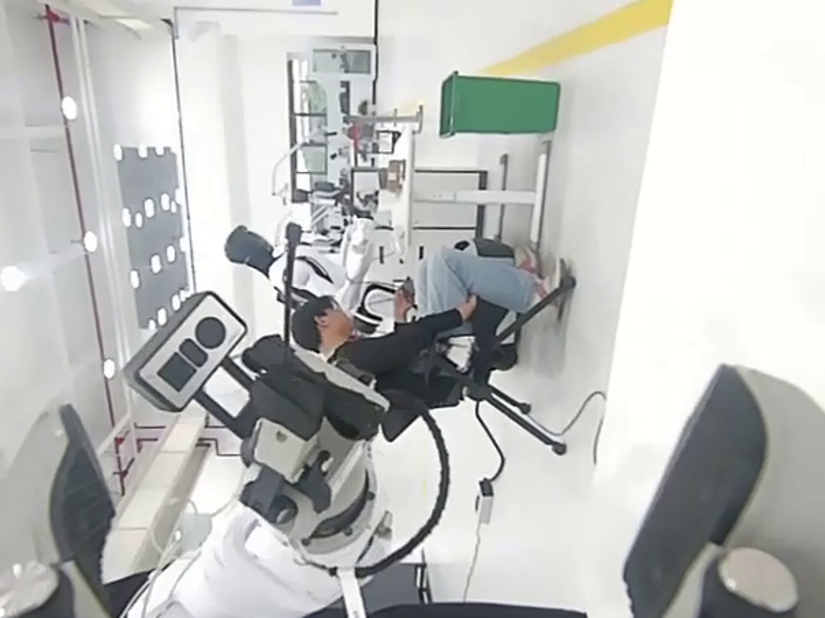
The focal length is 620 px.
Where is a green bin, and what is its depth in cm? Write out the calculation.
Position in the image: (477, 104)
Edge pixels: (441, 105), (557, 105)
Size in the image = 557 - 441 = 116 px
True size: about 47.5 cm
Depth = focal length * true size / size in the image = 620 * 47.5 / 116 = 253.9 cm
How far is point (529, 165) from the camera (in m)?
2.843
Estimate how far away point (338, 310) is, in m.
2.665
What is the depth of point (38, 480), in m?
0.101
